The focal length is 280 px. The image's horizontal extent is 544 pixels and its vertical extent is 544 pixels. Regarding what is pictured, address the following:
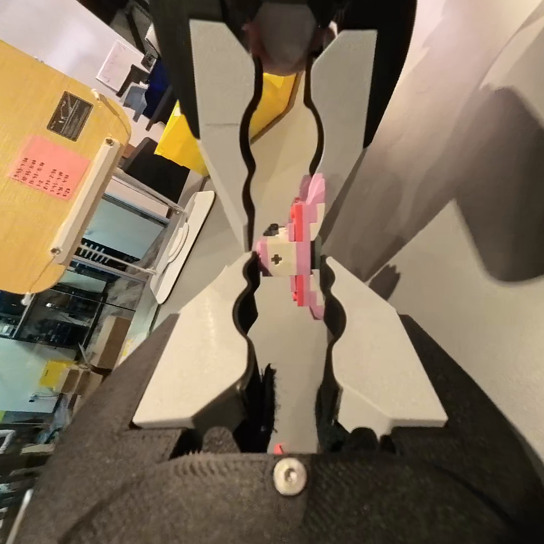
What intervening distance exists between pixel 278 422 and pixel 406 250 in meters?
0.15

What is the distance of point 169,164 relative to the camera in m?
2.92

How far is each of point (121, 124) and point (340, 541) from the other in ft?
1.97

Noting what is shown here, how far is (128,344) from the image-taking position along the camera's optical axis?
0.58 m

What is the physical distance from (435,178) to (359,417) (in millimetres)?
164

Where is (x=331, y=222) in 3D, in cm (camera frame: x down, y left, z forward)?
(-3.9, -4.9, 22.2)

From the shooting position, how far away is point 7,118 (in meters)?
0.46

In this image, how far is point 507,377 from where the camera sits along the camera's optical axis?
10.5 cm

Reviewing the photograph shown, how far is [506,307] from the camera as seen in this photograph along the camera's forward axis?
11.5 centimetres

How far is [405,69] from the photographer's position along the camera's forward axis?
0.24m

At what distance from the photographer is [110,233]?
4.46 metres

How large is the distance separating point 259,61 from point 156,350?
116mm

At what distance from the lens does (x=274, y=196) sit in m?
0.33

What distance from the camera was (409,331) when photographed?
84 mm

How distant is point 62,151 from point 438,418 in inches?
23.24

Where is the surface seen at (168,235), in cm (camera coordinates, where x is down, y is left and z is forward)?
(-8.3, 23.8, 68.5)

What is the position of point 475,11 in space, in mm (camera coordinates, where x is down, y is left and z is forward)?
(-186, -148, 199)

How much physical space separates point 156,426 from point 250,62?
0.13 m
